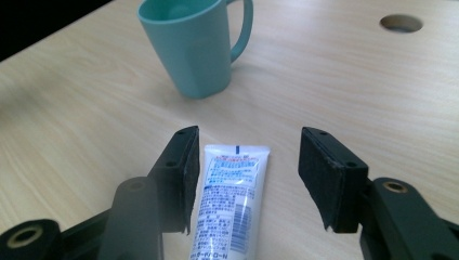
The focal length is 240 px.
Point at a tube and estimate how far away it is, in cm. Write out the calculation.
Pixel: (230, 206)
Edges: (199, 199), (260, 207)
Size in pixels = sqrt((260 - 199)^2 + (207 - 199)^2) = 62 px
Physical size: about 4.7 cm
Distance = focal length * physical size / size in pixels = 240 * 4.7 / 62 = 18.2 cm
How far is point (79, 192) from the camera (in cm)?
22.5
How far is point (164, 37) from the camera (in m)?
0.21
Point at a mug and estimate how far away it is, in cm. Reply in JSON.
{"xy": [195, 46], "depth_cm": 21.9}
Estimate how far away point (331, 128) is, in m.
0.23
